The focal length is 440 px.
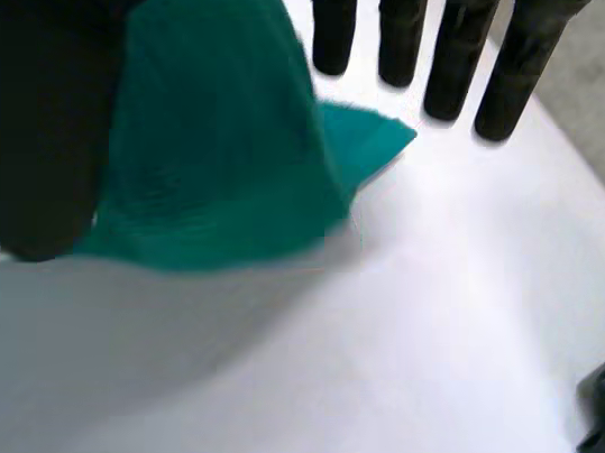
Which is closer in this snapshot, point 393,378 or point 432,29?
point 393,378

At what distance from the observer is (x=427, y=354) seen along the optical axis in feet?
0.754

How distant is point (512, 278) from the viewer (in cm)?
31.3

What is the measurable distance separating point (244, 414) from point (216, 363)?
0.069 ft

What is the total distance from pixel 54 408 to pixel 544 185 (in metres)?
0.454

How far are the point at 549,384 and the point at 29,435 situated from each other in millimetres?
280

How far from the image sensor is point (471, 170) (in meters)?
0.359

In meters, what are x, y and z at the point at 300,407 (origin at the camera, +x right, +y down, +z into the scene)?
(-0.001, 0.072, 0.177)

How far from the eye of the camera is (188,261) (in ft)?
0.583

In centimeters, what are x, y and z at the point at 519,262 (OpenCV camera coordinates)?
(16.5, 2.8, 32.9)

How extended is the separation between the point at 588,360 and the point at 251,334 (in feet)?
0.892

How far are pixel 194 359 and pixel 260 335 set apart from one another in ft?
0.097

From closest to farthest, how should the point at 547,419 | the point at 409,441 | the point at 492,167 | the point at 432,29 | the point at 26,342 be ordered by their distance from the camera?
the point at 26,342, the point at 409,441, the point at 547,419, the point at 492,167, the point at 432,29

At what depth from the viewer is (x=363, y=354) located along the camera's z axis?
0.207 m

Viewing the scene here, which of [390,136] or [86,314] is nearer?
[86,314]

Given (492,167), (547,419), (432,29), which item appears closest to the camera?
(547,419)

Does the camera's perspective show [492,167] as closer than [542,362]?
No

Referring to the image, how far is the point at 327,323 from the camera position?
205 mm

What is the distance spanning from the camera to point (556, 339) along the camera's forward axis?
1.003ft

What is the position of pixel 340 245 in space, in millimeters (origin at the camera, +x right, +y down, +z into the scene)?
(20, 10, 235)

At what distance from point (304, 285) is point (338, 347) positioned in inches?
1.25

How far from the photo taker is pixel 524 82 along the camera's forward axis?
11.7cm

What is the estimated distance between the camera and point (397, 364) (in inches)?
8.51
